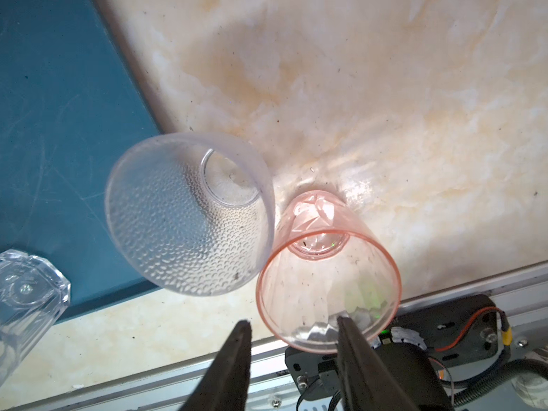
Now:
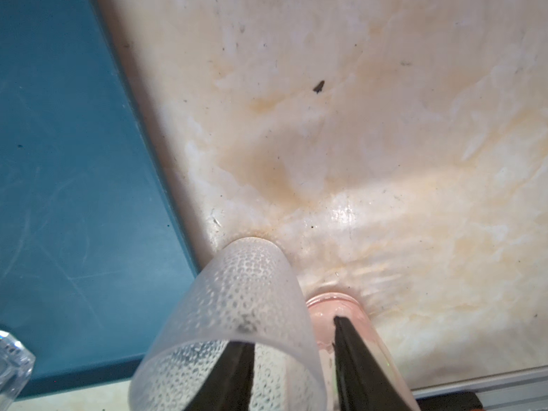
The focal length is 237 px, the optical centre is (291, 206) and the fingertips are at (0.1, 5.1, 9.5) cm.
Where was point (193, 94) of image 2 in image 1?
[150, 4]
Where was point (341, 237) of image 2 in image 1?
[307, 128]
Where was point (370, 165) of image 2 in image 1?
[319, 45]
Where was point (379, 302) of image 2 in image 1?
[360, 196]
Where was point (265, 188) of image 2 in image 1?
[227, 87]
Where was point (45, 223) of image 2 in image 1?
[56, 148]
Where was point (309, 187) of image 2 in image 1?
[266, 78]
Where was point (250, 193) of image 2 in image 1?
[216, 94]
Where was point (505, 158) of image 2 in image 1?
[454, 10]
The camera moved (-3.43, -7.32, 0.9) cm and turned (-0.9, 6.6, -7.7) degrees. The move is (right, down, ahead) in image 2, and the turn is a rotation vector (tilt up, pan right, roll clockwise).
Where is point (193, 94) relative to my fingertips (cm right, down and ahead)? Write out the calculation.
Match in image 1: (150, 4)
Lens distortion: small
With the camera's turn undone = (150, 4) rotated by (0.9, -6.6, 7.7) degrees = (140, -39)
Disparity in y = -39 - 94 = -133 px
Pixels from centre = -39 - 206 = -245 px
Depth = (focal length * move down - pixels from centre * move ahead) / disparity = (237 * (-7.32) - (-245) * 0.9) / (-133) = (-1734.84 - (-220.5)) / (-133) = -1514.34 / (-133) = 11.4 cm
Right of the camera ~ -4.7 cm
Down from the camera ~ -5.0 cm
From the fingertips = (right, down, depth) - fingertips = (-4.7, -5.0, 11.4) - (0.1, 5.1, 9.5) = (-4.8, -10.1, 1.9) cm
Would the fingertips close on that exact spot? no
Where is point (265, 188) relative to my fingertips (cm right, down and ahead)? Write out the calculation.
Match in image 1: (227, 87)
Lens distortion: small
With the camera's turn undone = (227, 87) rotated by (0.9, -6.6, 7.7) degrees = (214, 68)
Disparity in y = 68 - 188 = -120 px
Pixels from centre = 68 - 206 = -138 px
Depth = (focal length * move down - pixels from centre * move ahead) / disparity = (237 * (-7.32) - (-138) * 0.9) / (-120) = (-1734.84 - (-124.2)) / (-120) = -1610.64 / (-120) = 13.4 cm
Right of the camera = (x - centre x) * depth / focal length = (265 - 291) * 13.4 / 237 = -1.5 cm
Down from the camera = (y - centre y) * depth / focal length = (188 - 206) * 13.4 / 237 = -1.0 cm
From the fingertips = (right, down, depth) - fingertips = (-1.5, -1.0, 13.4) - (0.1, 5.1, 9.5) = (-1.6, -6.1, 3.9) cm
Would the fingertips close on that exact spot? no
